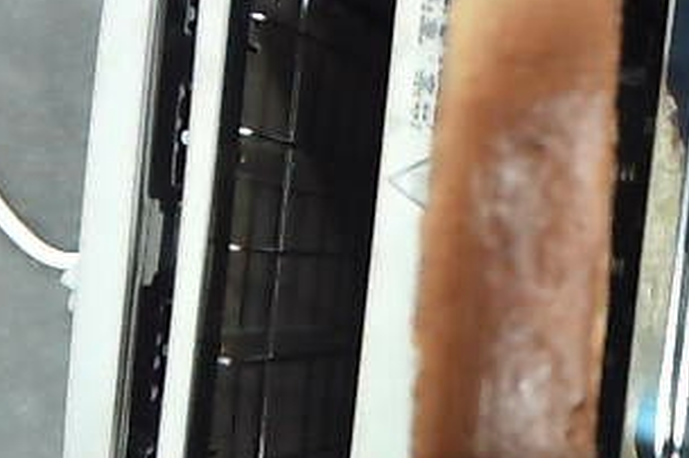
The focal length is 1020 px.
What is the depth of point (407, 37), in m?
0.198
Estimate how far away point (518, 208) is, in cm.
8.8
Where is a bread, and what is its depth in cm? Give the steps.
Pixel: (513, 310)
Edge pixels: (414, 392), (596, 404)
Span in the image = √((596 - 414)² + (404 - 392)²) = 182 px
Real span ≈ 1.6 cm
Depth = focal length · real span / span in the image = 1020 · 1.6 / 182 = 9.0 cm
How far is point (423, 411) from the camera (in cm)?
9.2
